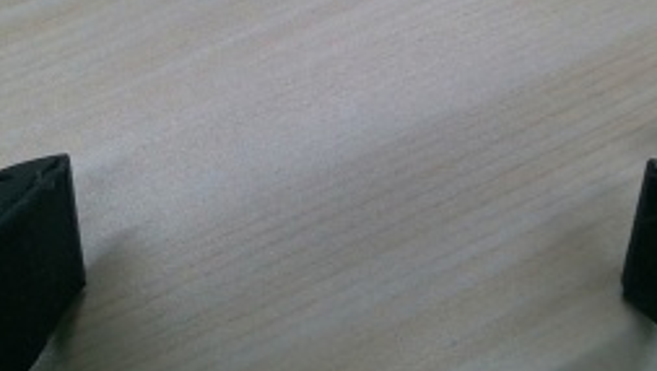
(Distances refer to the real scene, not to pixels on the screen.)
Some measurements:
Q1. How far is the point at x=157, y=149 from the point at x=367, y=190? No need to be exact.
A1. 4 centimeters.

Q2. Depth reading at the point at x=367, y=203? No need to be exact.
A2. 10 centimeters.

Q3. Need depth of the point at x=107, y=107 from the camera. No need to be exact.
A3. 11 centimeters.

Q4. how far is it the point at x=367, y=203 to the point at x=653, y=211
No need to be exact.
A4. 4 centimeters.

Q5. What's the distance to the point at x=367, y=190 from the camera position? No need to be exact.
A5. 10 centimeters.

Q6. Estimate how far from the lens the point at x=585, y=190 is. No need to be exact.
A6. 11 centimeters.

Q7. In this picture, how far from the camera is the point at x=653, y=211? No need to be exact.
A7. 8 centimeters.

